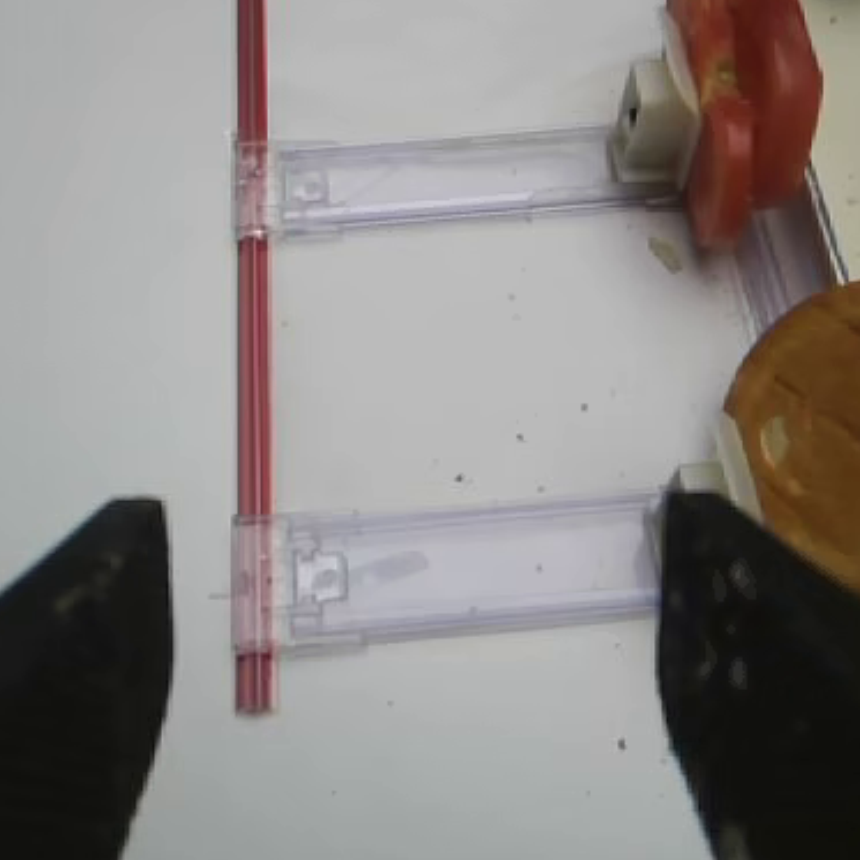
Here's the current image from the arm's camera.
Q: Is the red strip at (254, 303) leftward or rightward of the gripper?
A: left
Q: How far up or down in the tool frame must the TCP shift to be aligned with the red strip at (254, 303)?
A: down by 63 mm
